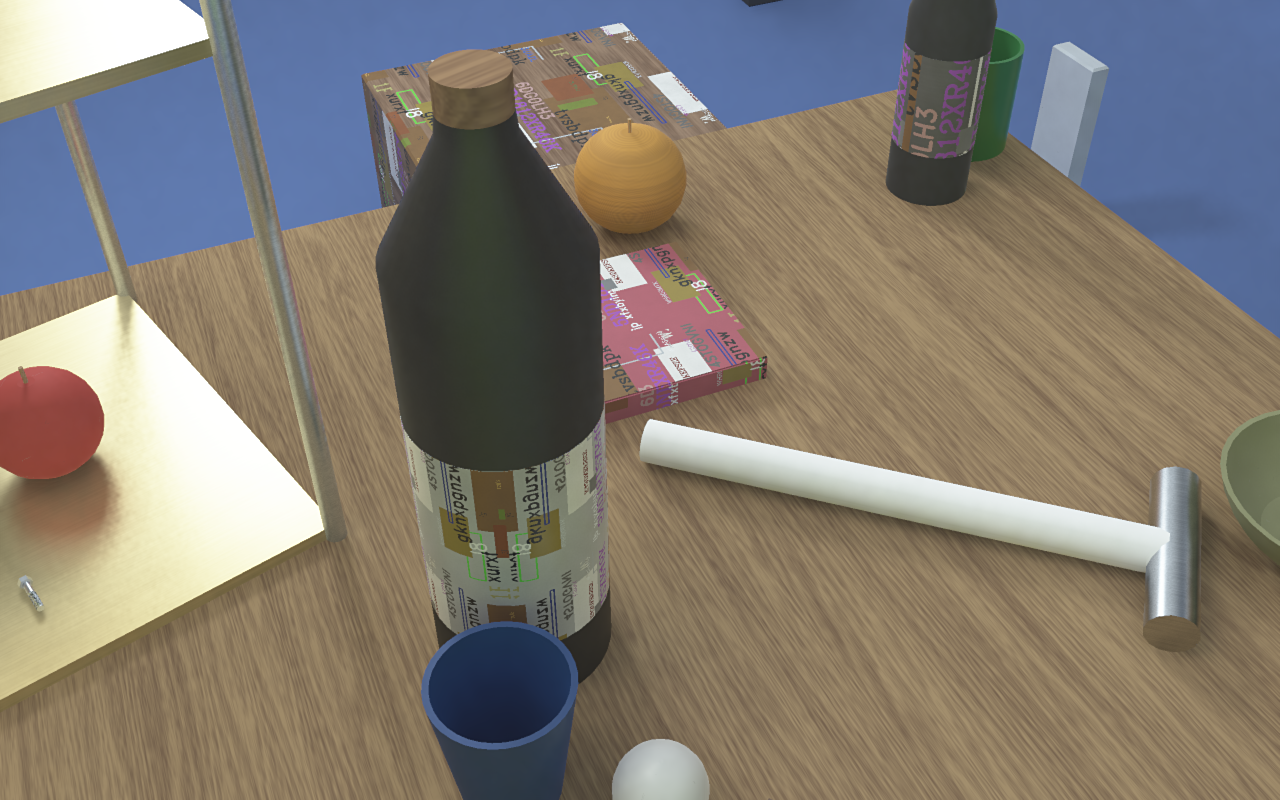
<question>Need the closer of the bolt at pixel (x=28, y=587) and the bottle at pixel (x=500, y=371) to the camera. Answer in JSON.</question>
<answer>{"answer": "bottle"}</answer>
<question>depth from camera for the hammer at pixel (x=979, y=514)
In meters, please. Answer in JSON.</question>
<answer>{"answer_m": 0.701}</answer>
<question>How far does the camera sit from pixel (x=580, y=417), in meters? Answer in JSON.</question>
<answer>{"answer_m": 0.539}</answer>
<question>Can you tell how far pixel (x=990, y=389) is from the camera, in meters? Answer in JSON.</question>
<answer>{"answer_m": 0.811}</answer>
